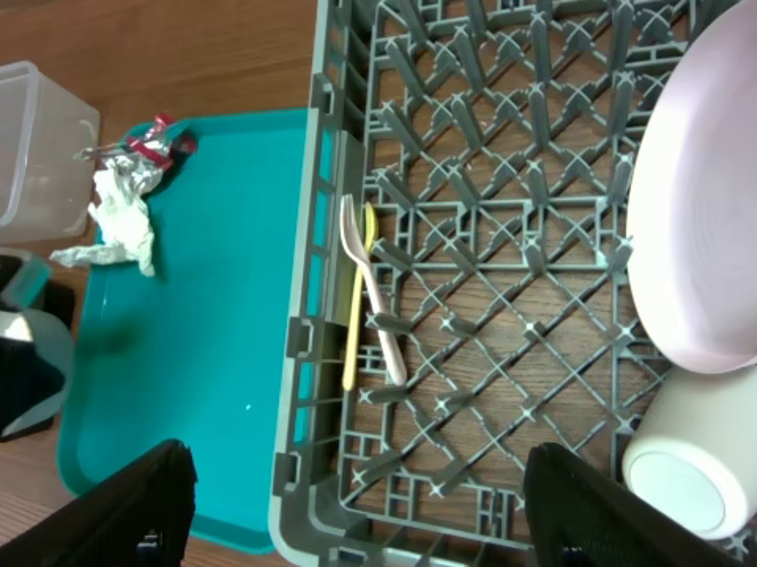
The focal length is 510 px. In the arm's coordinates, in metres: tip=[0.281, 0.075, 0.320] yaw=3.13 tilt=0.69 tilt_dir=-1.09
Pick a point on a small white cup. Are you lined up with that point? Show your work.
Small white cup: pixel (721, 440)
Going straight down, the gripper lands at: (512, 394)
Gap right in the picture: about 0.107 m
Gap up in the picture: about -0.015 m
Picture right, in the arm's axes = (cos(yaw), sin(yaw)) = (cos(3.13), sin(3.13)) = (-1.000, 0.012)
Picture up, in the arm's axes = (-sin(yaw), cos(yaw)) = (-0.012, -1.000)
Move = gap right * picture right + gap up * picture up = 0.107 * (-1.000, 0.012) + (-0.015) * (-0.012, -1.000) = (-0.107, 0.016) m
Goal = tip + move = (0.281, 0.075) + (-0.107, 0.016) = (0.174, 0.091) m
Length of the move = sqrt((-0.107)^2 + 0.016^2) = 0.108 m
Lined up (within 0.02 m)? 0.108 >= 0.02, so no
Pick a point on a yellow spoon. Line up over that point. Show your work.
Yellow spoon: pixel (368, 210)
Going straight down, the gripper lands at: (512, 394)
Gap right in the picture: about -0.112 m
Gap up in the picture: about 0.153 m
Picture right, in the arm's axes = (cos(yaw), sin(yaw)) = (cos(3.13), sin(3.13)) = (-1.000, 0.012)
Picture up, in the arm's axes = (-sin(yaw), cos(yaw)) = (-0.012, -1.000)
Move = gap right * picture right + gap up * picture up = -0.112 * (-1.000, 0.012) + 0.153 * (-0.012, -1.000) = (0.110, -0.154) m
Goal = tip + move = (0.281, 0.075) + (0.110, -0.154) = (0.391, -0.079) m
Length of the move = sqrt(0.110^2 + (-0.154)^2) = 0.189 m
Already lined up (within 0.02 m)? 0.189 >= 0.02, so no
